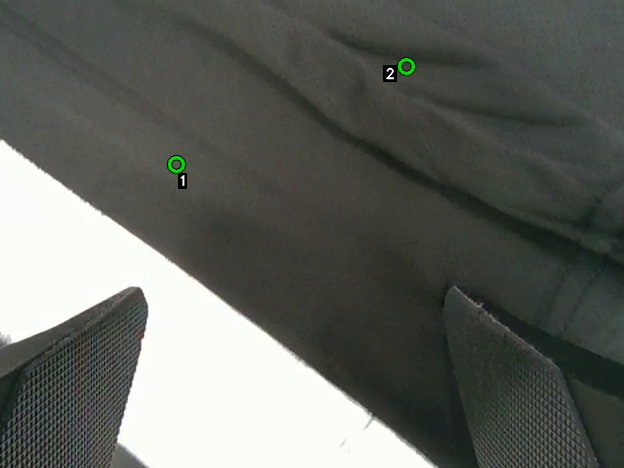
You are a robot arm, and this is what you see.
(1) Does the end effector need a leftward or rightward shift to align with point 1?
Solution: left
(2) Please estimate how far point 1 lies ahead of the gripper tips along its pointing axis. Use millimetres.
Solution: 38 mm
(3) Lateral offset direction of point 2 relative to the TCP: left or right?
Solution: right
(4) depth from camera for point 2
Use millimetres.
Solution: 130 mm
